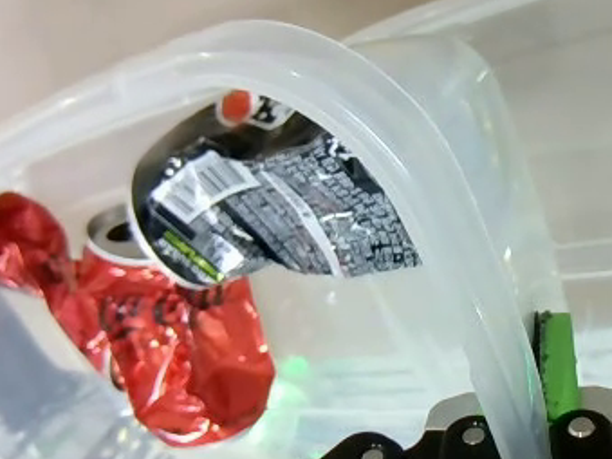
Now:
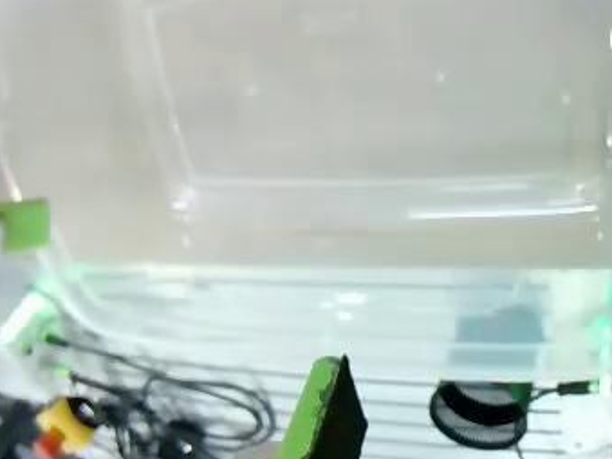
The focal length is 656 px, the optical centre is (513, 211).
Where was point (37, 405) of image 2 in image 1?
out of view
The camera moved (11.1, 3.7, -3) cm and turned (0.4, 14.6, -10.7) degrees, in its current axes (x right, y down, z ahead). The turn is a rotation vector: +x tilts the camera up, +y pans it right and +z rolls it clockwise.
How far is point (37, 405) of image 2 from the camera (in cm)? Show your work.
Same point in image 1: out of view, so can't triangulate
Depth ≈ 68.6 cm
